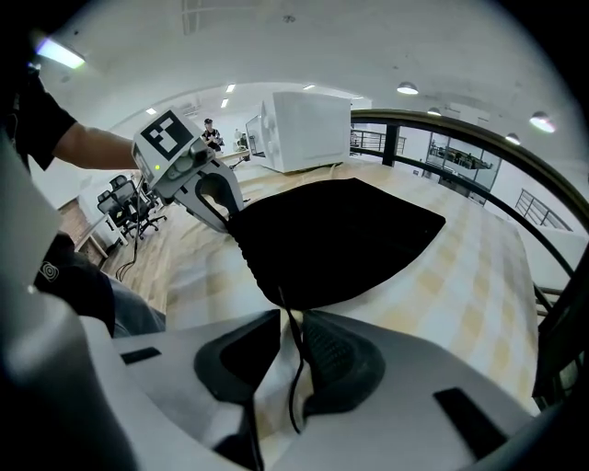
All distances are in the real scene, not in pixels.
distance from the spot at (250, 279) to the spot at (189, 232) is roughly 198 millimeters
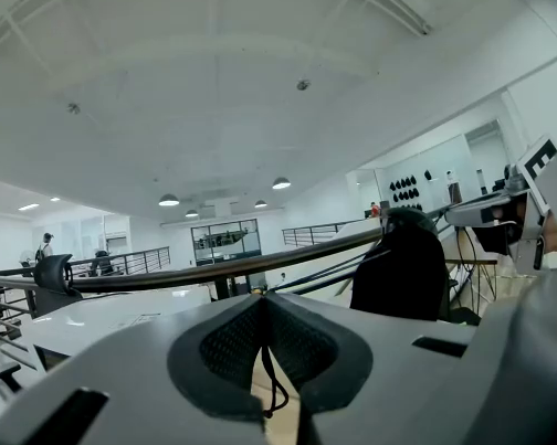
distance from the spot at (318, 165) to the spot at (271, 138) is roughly 1572 millimeters
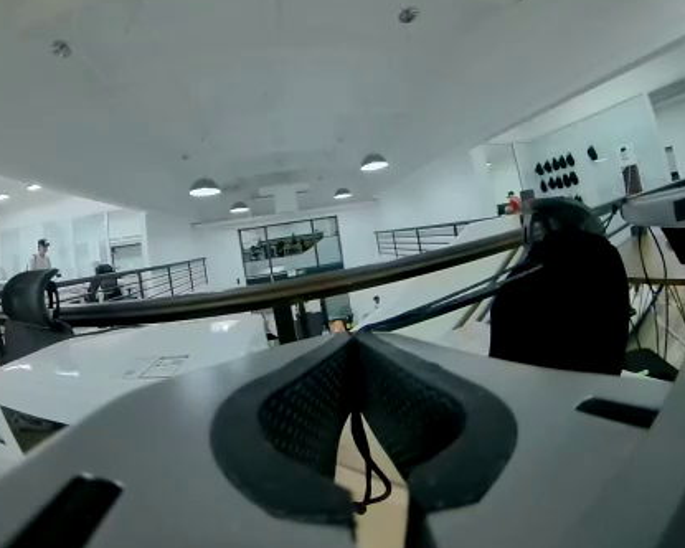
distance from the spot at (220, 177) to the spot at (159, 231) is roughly 1814 millimeters
